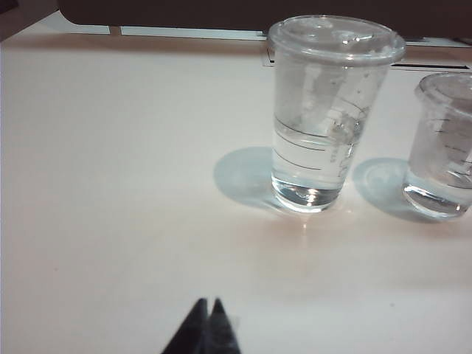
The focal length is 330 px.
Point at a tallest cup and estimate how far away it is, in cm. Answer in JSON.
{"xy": [330, 119], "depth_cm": 24.3}
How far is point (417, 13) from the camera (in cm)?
69.3
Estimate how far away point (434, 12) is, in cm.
69.0
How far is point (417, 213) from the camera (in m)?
0.311
